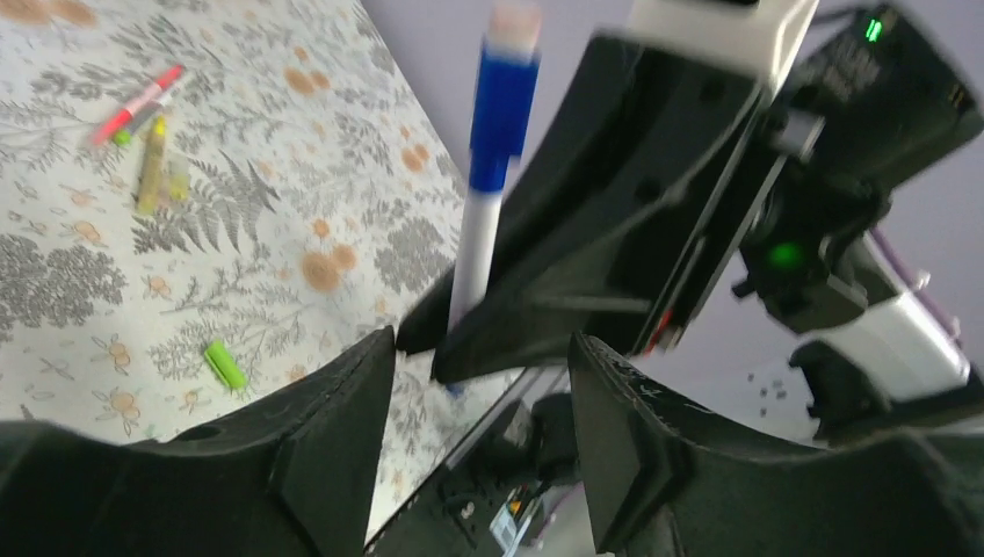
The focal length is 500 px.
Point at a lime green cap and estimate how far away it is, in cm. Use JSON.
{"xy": [219, 360], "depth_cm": 38.6}
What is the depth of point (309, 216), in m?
0.531
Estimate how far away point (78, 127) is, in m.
0.386
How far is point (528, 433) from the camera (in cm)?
53.4
